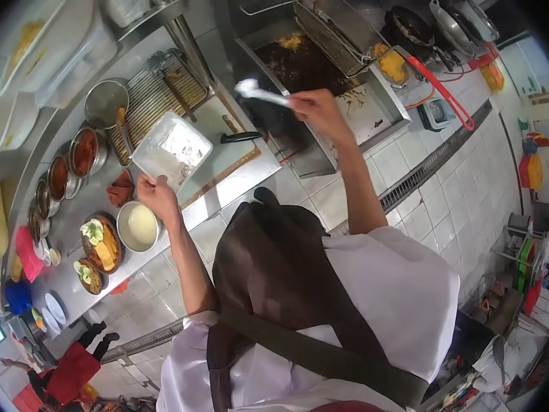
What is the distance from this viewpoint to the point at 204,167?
0.630m

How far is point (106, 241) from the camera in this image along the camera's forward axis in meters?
0.620

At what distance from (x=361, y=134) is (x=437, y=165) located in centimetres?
155.2

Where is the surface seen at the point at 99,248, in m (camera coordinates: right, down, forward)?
(-0.693, 0.164, 0.613)

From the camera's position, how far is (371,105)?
71.0 centimetres

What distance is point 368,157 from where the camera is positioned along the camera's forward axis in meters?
1.546

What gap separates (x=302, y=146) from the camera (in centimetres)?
133.6

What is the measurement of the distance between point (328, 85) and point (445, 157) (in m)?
1.785

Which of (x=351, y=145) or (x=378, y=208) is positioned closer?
(x=351, y=145)

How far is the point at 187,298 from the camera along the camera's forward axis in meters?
0.399

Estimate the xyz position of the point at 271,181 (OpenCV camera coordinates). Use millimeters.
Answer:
(-23, -174, 1505)

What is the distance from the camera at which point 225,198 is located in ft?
2.201

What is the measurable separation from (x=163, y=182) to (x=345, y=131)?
0.357m

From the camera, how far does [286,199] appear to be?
1.558 meters

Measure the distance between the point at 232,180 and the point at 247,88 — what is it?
13.15 inches

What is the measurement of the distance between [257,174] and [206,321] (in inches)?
17.74

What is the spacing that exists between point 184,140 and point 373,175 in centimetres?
147.9

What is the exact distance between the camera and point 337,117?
0.336 metres

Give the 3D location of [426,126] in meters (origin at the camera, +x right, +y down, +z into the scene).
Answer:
(1.205, -0.636, 1.259)
